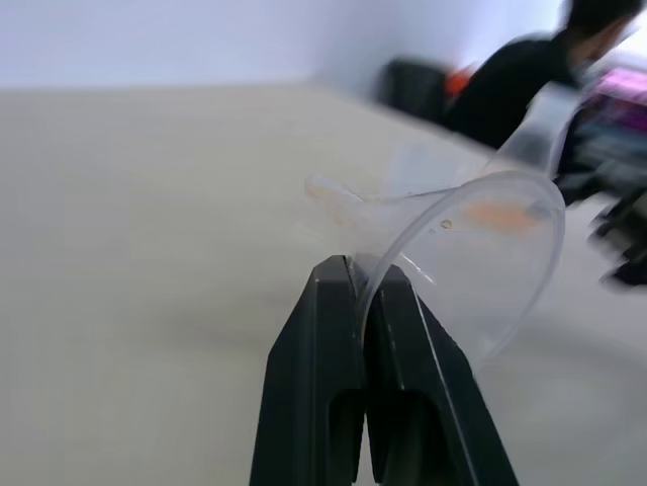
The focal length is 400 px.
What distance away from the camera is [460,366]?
6.4 cm

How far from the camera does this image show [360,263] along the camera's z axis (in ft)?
0.267

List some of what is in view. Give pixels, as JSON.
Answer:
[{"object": "clear funnel", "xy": [484, 243]}]

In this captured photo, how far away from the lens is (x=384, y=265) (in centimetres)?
7.7

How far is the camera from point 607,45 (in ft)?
2.970

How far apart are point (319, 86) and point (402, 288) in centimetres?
84.5

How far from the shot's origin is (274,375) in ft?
0.206

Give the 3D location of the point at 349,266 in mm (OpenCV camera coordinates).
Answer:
(5, 5, 83)

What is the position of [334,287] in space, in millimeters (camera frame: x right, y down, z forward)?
(2, 8, 73)

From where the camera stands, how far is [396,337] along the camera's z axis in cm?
6.4

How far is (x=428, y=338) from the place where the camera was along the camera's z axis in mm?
65

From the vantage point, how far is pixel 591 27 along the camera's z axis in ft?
2.938
